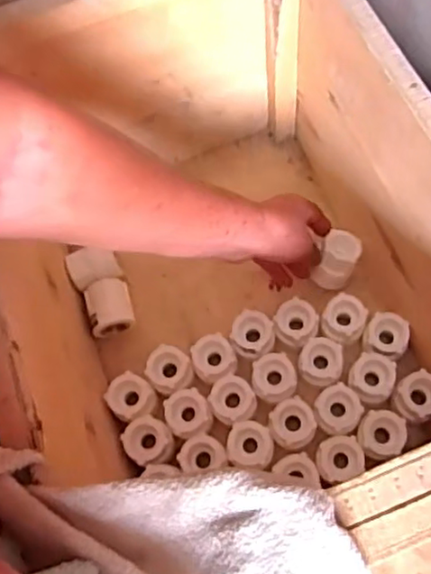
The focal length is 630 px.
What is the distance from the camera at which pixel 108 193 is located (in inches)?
13.00

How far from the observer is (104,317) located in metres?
0.598

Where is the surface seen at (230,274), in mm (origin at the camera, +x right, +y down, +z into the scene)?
(16, -15, 650)

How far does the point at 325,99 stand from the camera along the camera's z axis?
54.0 cm

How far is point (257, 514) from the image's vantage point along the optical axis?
1.047ft

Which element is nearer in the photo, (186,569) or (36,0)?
(186,569)

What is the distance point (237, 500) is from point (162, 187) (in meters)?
0.174

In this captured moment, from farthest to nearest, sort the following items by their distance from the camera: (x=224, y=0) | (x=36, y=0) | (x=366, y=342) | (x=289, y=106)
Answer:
(x=289, y=106) > (x=366, y=342) > (x=224, y=0) > (x=36, y=0)

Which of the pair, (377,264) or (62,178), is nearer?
(62,178)

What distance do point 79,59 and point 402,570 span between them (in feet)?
1.646

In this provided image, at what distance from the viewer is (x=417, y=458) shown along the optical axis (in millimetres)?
323

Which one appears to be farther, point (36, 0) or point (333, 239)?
point (333, 239)

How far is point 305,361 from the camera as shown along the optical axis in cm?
56.4

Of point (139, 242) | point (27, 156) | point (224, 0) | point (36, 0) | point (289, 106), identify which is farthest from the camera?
point (289, 106)

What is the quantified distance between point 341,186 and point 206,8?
0.764 feet

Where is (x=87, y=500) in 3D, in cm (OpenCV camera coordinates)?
(-6.0, 9.9, 30.8)

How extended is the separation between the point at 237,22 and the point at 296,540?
1.389 feet

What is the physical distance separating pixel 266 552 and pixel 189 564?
0.121 ft

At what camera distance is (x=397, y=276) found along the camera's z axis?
600mm

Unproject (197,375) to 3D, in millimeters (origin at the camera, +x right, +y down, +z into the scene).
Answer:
(-16, 79, 588)

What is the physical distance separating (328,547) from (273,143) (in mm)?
476

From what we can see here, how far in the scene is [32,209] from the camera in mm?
303

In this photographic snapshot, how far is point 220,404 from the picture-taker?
56.3cm
